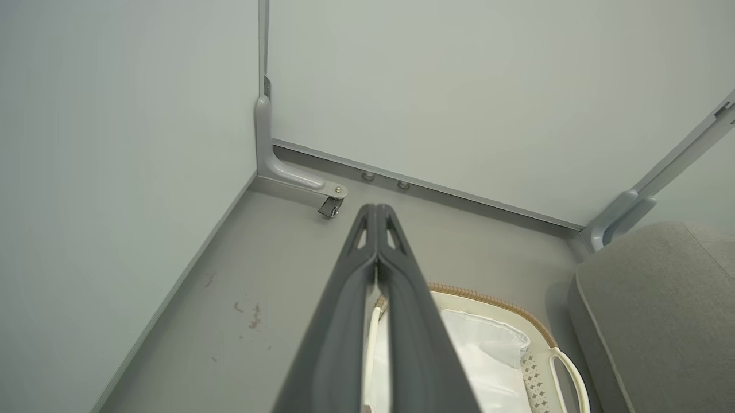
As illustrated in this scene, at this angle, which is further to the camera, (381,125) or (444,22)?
(381,125)

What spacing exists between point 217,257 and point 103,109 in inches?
15.36

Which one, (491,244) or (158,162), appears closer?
(158,162)

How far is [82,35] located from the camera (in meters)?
0.18

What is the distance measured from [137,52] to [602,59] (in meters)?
0.73

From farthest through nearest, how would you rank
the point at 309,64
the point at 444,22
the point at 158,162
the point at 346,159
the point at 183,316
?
1. the point at 346,159
2. the point at 309,64
3. the point at 444,22
4. the point at 183,316
5. the point at 158,162

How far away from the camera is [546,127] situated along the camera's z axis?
62.7 centimetres

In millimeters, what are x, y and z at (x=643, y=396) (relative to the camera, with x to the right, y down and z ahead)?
(423, 308, 394)

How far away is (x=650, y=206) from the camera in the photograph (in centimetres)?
72.2

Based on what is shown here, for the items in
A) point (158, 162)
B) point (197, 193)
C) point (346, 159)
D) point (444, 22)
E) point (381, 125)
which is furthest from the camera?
point (346, 159)

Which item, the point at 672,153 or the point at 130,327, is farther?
the point at 672,153

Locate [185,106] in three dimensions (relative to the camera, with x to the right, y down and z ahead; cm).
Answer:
(-21.4, -10.7, 32.1)

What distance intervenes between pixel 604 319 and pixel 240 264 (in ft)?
2.30

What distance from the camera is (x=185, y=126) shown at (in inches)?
13.13

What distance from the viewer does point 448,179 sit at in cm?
75.3

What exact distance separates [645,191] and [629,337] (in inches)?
18.50

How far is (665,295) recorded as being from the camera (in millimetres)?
412

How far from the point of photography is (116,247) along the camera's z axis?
273 mm

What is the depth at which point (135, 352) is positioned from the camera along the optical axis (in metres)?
0.35

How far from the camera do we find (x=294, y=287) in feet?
1.78

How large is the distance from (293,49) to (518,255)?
764mm

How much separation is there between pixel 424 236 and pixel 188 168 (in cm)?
54.7

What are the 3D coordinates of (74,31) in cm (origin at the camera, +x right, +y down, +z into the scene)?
(-20.2, -11.4, 17.6)
